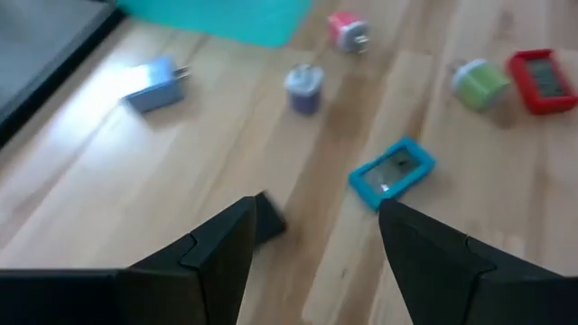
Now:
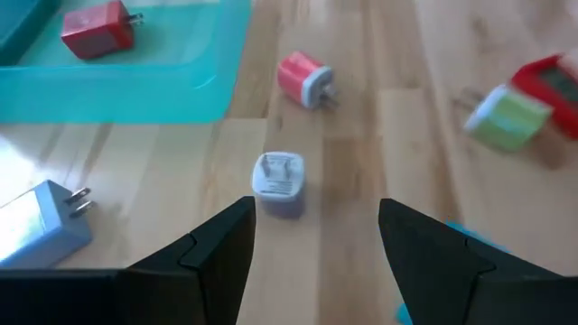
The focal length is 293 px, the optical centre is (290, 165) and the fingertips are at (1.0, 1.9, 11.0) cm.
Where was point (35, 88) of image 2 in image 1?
out of view
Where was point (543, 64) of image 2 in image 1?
[534, 54]
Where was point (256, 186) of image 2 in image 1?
[287, 81]
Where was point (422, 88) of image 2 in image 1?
[433, 56]
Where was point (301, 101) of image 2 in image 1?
[336, 43]
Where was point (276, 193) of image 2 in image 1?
[299, 87]
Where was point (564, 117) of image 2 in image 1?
[528, 95]
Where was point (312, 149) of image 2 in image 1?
[335, 78]
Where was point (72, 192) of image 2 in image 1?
[178, 68]
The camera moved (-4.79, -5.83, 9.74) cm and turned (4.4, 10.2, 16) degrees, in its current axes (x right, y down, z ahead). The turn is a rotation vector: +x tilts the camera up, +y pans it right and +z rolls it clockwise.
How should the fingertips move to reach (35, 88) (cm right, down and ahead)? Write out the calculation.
In image 1: out of view, so can't triangulate
Estimated depth ≈ 22.1 cm
Right of the camera ≈ -19.5 cm
Down from the camera ≈ -5.8 cm
From the fingertips = (right, down, depth) - fingertips = (-19.5, -5.8, 22.1) - (1.0, 1.9, 11.0) = (-20.5, -7.7, 11.1) cm
Between the fingers? no
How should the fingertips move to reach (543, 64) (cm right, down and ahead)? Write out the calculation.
In image 1: (534, 54)
Lens distortion: small
Without the rotation = (534, 54) rotated by (-4.4, -10.2, -16) degrees = (421, 42)
Parallax in x = 421 - 543 = -122 px
Pixels from centre = 421 - 290 = 131 px
Depth = (focal length · move right - pixels from centre · move ahead) / parallax = (293 · (-4.79) - 131 · 9.74) / (-122) = (-1403.47 - 1275.94) / (-122) = -2679.41 / (-122) = 22.0 cm
Right of the camera ≈ 19.2 cm
Down from the camera ≈ -7.7 cm
From the fingertips = (right, down, depth) - fingertips = (19.2, -7.7, 22.0) - (1.0, 1.9, 11.0) = (18.2, -9.6, 11.0) cm
Between the fingers? no
